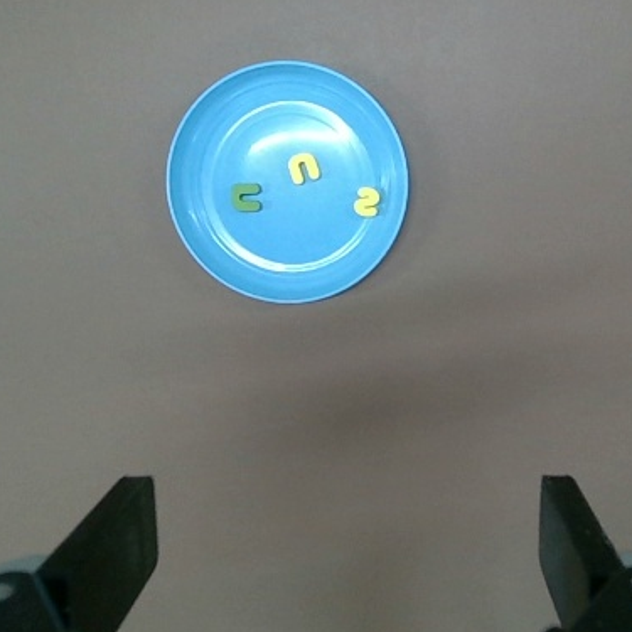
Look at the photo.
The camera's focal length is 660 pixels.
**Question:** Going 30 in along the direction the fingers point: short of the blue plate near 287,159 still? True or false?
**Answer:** False.

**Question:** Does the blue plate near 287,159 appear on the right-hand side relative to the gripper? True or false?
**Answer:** False.

